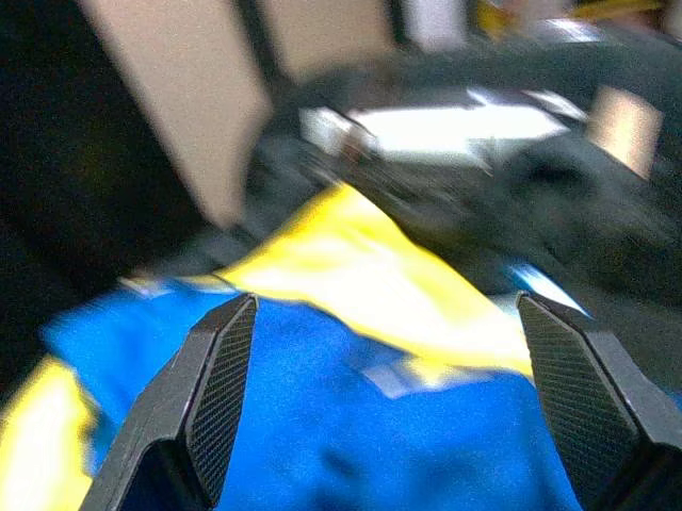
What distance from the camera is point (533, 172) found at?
0.193 meters

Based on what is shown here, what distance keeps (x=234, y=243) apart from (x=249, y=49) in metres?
0.475

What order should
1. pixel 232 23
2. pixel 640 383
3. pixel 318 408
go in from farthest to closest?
pixel 232 23
pixel 318 408
pixel 640 383

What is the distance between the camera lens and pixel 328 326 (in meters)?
0.215

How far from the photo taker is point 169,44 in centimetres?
55.4

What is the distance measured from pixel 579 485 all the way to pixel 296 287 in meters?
0.177

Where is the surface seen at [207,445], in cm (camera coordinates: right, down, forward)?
(-2.3, 3.4, 7.4)

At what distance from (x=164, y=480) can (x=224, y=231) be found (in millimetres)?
238

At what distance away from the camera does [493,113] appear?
0.260 metres

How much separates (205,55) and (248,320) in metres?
0.595

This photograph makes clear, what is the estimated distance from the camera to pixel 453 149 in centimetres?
25.8

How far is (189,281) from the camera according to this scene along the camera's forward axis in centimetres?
27.5

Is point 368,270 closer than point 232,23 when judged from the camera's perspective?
Yes

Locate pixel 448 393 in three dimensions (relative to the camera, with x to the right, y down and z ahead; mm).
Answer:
(46, 59, 178)

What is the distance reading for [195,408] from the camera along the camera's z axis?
71mm

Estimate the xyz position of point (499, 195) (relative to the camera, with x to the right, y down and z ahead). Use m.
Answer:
(0.071, -0.025, 0.189)

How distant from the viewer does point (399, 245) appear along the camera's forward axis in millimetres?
243

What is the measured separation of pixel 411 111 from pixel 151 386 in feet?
0.831

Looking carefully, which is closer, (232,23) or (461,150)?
(461,150)

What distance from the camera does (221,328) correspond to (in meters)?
0.088

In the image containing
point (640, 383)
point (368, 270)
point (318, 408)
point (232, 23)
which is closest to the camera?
point (640, 383)

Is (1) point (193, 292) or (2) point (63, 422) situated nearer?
(2) point (63, 422)

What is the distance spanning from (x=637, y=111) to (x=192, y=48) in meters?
0.544
